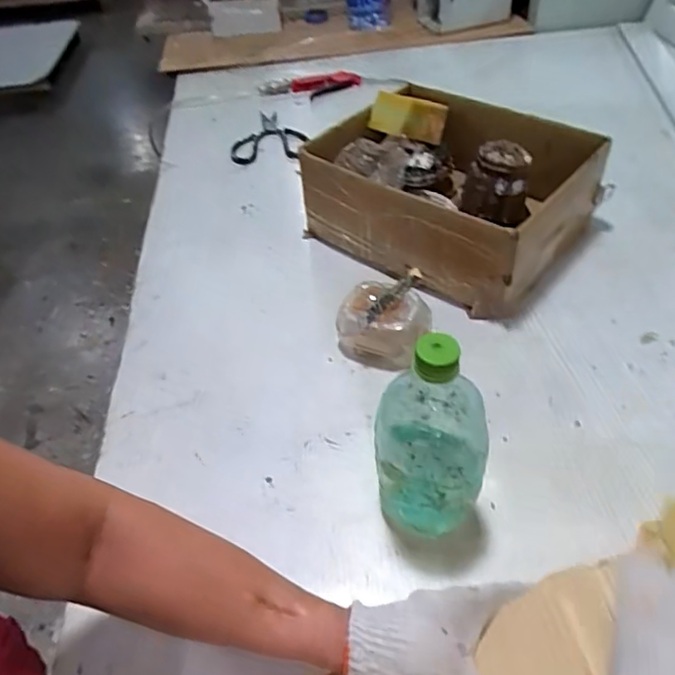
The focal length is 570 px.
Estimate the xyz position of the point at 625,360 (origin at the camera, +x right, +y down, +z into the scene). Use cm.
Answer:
(31.4, 2.5, 62.1)

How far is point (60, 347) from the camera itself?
2.072m

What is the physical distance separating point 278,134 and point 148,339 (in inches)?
20.85

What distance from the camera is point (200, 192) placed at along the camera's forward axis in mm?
961

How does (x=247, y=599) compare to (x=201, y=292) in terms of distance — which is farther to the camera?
(x=201, y=292)

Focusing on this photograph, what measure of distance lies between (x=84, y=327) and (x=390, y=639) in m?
1.989

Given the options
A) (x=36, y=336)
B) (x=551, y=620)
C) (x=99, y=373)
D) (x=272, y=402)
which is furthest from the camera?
(x=36, y=336)

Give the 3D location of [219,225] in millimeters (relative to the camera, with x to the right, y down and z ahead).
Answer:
(-184, -174, 889)

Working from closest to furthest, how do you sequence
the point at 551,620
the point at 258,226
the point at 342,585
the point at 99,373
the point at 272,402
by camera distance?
the point at 551,620
the point at 342,585
the point at 272,402
the point at 258,226
the point at 99,373

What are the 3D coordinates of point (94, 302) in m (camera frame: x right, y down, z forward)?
(-0.942, -0.136, 2.205)

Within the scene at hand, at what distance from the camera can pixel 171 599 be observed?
36.0cm

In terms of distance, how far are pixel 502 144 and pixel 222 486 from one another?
1.497ft

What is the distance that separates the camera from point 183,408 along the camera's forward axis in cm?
62.3

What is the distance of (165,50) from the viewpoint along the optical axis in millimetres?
1535

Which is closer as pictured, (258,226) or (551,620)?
(551,620)

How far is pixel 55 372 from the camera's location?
6.485ft

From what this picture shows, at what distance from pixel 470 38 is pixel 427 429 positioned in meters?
1.298

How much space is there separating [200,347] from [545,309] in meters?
0.415

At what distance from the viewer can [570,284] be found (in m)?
0.699

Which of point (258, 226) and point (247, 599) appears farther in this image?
point (258, 226)

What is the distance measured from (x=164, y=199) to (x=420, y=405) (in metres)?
0.673

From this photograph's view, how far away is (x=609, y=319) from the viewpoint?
25.78 inches

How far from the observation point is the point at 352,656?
0.363 m
